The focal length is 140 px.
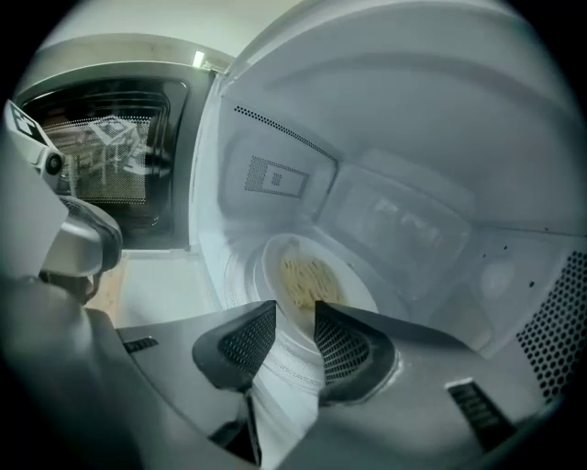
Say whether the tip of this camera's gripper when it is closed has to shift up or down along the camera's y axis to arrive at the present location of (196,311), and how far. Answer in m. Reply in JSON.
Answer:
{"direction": "down", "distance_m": 0.036}

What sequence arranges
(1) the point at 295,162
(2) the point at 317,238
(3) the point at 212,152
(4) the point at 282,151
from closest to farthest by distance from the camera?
(3) the point at 212,152 → (4) the point at 282,151 → (1) the point at 295,162 → (2) the point at 317,238

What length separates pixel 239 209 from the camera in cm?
21.2

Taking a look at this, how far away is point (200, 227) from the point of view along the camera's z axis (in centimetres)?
17.1

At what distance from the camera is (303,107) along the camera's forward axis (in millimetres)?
106

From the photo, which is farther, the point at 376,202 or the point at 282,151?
the point at 376,202

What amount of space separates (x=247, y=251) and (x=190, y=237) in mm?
89

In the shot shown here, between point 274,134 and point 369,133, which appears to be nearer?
point 369,133

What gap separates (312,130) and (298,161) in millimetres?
74

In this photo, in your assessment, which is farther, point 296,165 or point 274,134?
point 296,165

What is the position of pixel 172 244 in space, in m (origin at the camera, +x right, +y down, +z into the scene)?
(-0.178, 0.013, 0.164)

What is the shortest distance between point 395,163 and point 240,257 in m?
0.268

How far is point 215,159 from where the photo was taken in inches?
5.35

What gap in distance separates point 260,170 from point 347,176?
0.606ft

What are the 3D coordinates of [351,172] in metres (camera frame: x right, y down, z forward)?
(0.121, -0.135, 0.270)

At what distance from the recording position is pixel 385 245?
0.774 feet

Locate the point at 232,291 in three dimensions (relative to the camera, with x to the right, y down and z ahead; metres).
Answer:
(-0.062, 0.055, 0.125)

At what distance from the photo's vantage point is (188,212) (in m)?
0.157

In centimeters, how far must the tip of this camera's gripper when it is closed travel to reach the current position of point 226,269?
8.2

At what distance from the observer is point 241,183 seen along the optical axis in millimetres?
199

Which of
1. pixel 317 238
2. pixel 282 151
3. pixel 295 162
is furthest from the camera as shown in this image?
pixel 317 238

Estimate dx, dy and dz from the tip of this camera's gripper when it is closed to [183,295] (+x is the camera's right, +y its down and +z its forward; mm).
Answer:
(-133, 22, 33)

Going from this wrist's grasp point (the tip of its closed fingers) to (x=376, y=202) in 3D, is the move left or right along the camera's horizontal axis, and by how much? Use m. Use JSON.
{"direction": "right", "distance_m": 0.164}

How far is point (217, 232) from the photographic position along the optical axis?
0.187 metres

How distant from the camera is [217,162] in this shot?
14.0 centimetres

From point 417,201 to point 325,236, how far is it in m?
0.200
